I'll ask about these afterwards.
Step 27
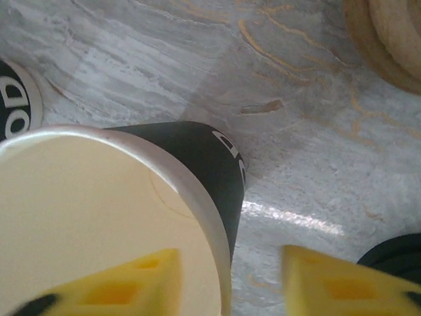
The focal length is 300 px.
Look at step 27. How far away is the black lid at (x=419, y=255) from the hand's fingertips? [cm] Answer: 11.9
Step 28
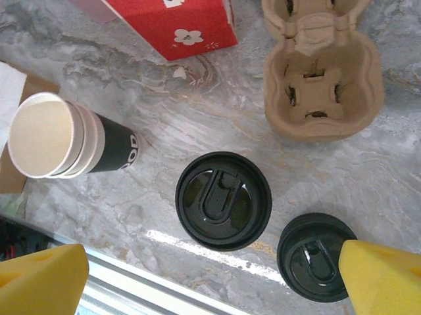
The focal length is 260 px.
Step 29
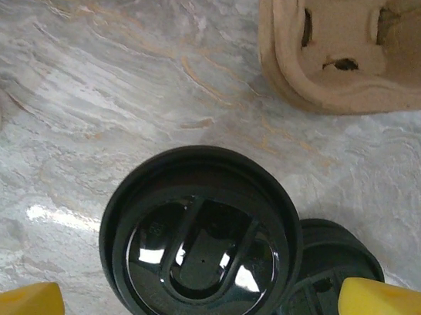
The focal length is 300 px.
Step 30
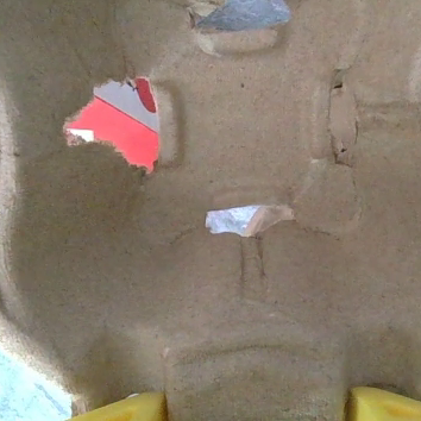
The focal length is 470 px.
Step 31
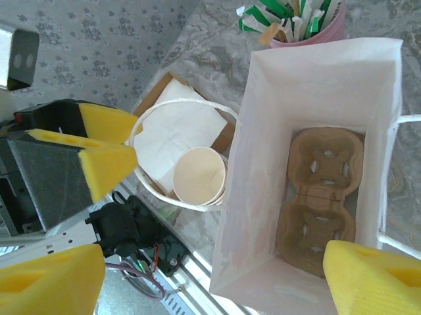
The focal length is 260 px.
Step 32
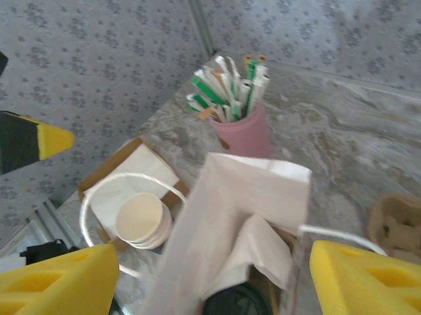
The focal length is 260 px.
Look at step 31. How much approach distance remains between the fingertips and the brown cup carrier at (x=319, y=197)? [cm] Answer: 24.8
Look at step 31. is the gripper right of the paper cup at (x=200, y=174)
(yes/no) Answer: Yes.
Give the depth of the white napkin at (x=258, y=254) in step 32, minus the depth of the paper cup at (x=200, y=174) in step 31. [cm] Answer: -5.1
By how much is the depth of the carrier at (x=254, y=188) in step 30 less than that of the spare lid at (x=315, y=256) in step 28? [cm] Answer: 14.6
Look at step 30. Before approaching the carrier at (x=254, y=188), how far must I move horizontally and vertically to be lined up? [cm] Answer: left by 0.1 / up by 3.3
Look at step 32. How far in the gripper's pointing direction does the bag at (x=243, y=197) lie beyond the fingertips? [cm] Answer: 23.0
